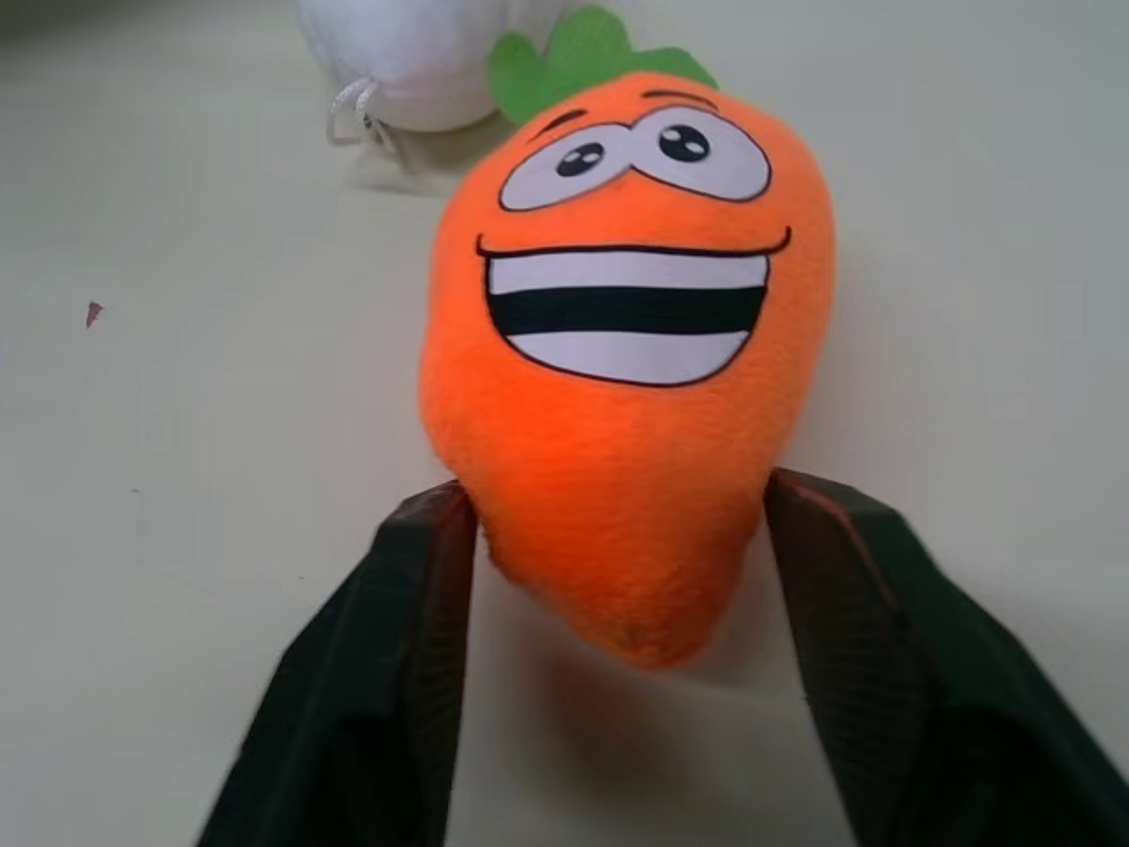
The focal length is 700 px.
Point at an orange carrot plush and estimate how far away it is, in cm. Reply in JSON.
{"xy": [637, 254], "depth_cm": 9.5}
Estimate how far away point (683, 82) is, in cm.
11.9
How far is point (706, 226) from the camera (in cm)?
9.7
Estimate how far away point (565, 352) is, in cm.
9.0
